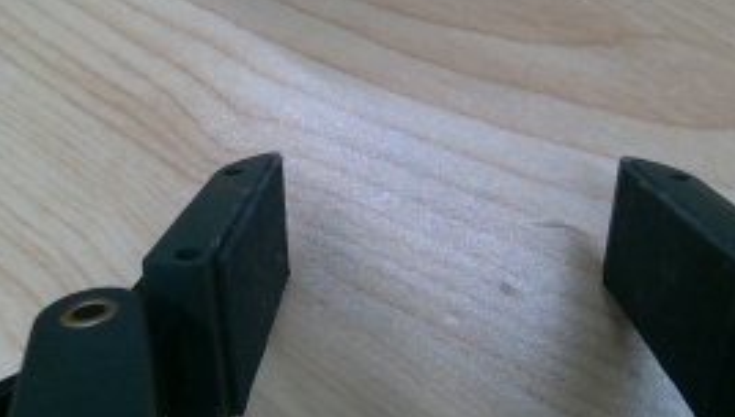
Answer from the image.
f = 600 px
Prompt: which is deeper pixel (719, 242) or pixel (478, 363)
A. pixel (719, 242) B. pixel (478, 363)
Response: B

Prompt: Please determine how far apart pixel (256, 12) and pixel (558, 264) are.
A. 0.086m B. 0.042m
Response: A

Prompt: whether pixel (566, 105) is farther from the viewer than pixel (272, 399)
A. Yes B. No
Response: A

Prompt: Find the distance between pixel (6, 330) and the camera.
A. 0.168m B. 0.106m C. 0.264m
Response: B

